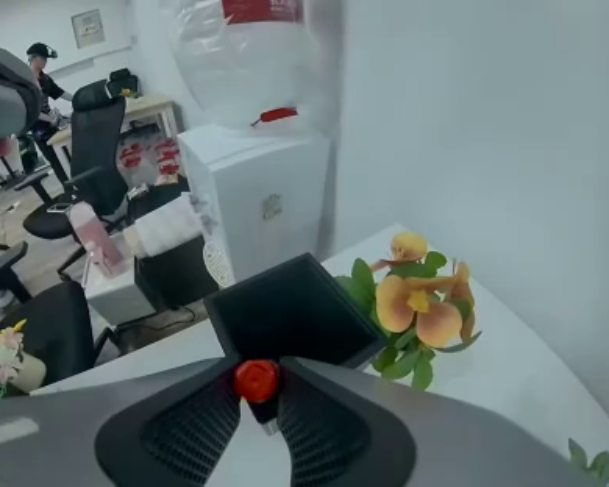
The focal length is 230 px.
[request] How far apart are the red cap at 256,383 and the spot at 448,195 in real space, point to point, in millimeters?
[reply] They're about 391 millimeters apart.
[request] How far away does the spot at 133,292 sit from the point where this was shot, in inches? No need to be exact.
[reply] I'd estimate 34 inches.
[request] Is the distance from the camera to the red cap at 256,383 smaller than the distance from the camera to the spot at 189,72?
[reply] Yes
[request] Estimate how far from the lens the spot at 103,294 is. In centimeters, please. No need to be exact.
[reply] Maybe 79 centimeters.
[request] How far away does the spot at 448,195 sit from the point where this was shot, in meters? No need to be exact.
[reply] Somewhere near 0.36 meters.
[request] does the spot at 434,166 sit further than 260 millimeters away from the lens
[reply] Yes
